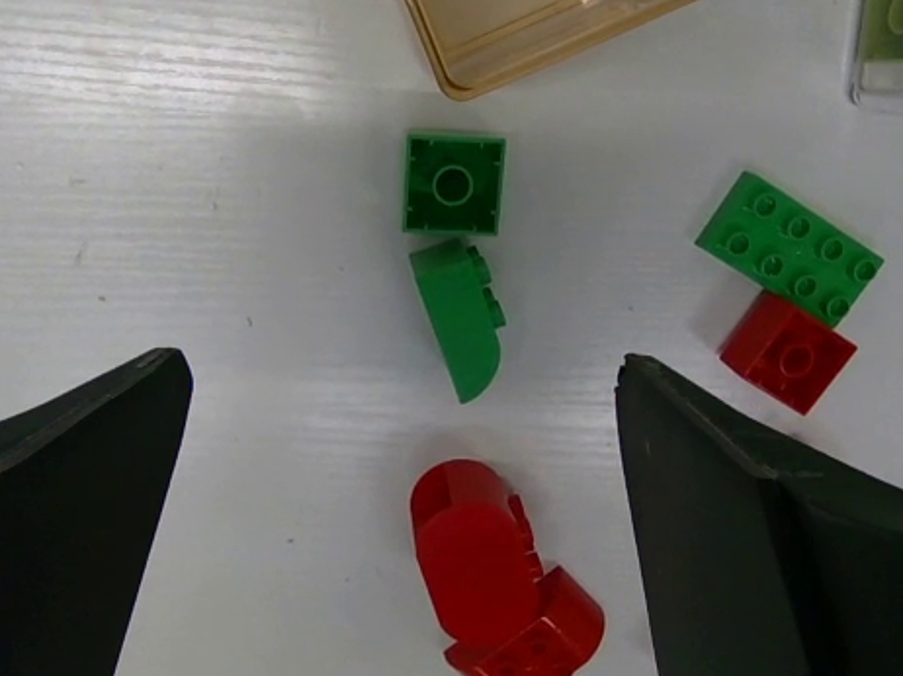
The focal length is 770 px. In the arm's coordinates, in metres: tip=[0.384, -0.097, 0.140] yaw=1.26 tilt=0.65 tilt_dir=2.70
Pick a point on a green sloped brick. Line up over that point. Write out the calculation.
Green sloped brick: at (464, 315)
Going straight down, the gripper lands at: (368, 248)
Offset right in the image: about 0.030 m
Offset up in the image: about -0.016 m
Image right, in the arm's axes = (cos(yaw), sin(yaw)) = (cos(1.26), sin(1.26)) = (0.306, 0.952)
Image up, in the arm's axes = (-sin(yaw), cos(yaw)) = (-0.952, 0.306)
Move = offset right * image right + offset up * image up = 0.030 * (0.306, 0.952) + (-0.016) * (-0.952, 0.306) = (0.024, 0.024) m
Target = tip + move = (0.384, -0.097) + (0.024, 0.024) = (0.408, -0.073) m
Length of the move = sqrt(0.024^2 + 0.024^2) = 0.034 m
Lined up before the move (within 0.02 m)? 0.034 >= 0.02, so no
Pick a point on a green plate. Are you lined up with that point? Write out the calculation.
Green plate: at (788, 245)
Going straight down, the gripper lands at: (368, 248)
Offset right in the image: about 0.151 m
Offset up in the image: about 0.002 m
Image right, in the arm's axes = (cos(yaw), sin(yaw)) = (cos(1.26), sin(1.26)) = (0.306, 0.952)
Image up, in the arm's axes = (-sin(yaw), cos(yaw)) = (-0.952, 0.306)
Move = offset right * image right + offset up * image up = 0.151 * (0.306, 0.952) + 0.002 * (-0.952, 0.306) = (0.044, 0.144) m
Target = tip + move = (0.384, -0.097) + (0.044, 0.144) = (0.428, 0.047) m
Length of the move = sqrt(0.044^2 + 0.144^2) = 0.151 m
Lined up (within 0.02 m)? 0.151 >= 0.02, so no
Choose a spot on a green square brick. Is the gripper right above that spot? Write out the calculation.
Green square brick: at (454, 182)
Going straight down, the gripper lands at: (368, 248)
Offset right in the image: about 0.027 m
Offset up in the image: about 0.026 m
Image right, in the arm's axes = (cos(yaw), sin(yaw)) = (cos(1.26), sin(1.26)) = (0.306, 0.952)
Image up, in the arm's axes = (-sin(yaw), cos(yaw)) = (-0.952, 0.306)
Move = offset right * image right + offset up * image up = 0.027 * (0.306, 0.952) + 0.026 * (-0.952, 0.306) = (-0.016, 0.034) m
Target = tip + move = (0.384, -0.097) + (-0.016, 0.034) = (0.368, -0.063) m
Length of the move = sqrt((-0.016)^2 + 0.034^2) = 0.038 m
Lined up (within 0.02 m)? 0.038 >= 0.02, so no
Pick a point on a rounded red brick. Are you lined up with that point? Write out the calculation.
Rounded red brick: at (489, 583)
Going straight down, the gripper lands at: (368, 248)
Offset right in the image: about 0.042 m
Offset up in the image: about -0.119 m
Image right, in the arm's axes = (cos(yaw), sin(yaw)) = (cos(1.26), sin(1.26)) = (0.306, 0.952)
Image up, in the arm's axes = (-sin(yaw), cos(yaw)) = (-0.952, 0.306)
Move = offset right * image right + offset up * image up = 0.042 * (0.306, 0.952) + (-0.119) * (-0.952, 0.306) = (0.126, 0.004) m
Target = tip + move = (0.384, -0.097) + (0.126, 0.004) = (0.510, -0.093) m
Length of the move = sqrt(0.126^2 + 0.004^2) = 0.126 m
Lined up (within 0.02 m)? 0.126 >= 0.02, so no
